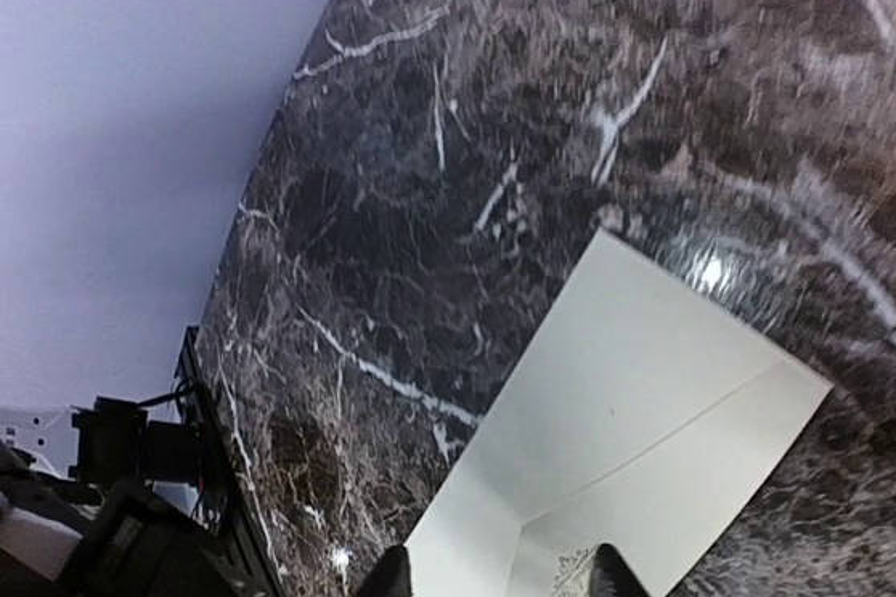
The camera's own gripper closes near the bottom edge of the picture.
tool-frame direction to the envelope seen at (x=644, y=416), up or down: Down.
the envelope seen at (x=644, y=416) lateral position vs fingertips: Right: 2.0 in.
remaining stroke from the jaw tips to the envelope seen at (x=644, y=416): 3.5 in.
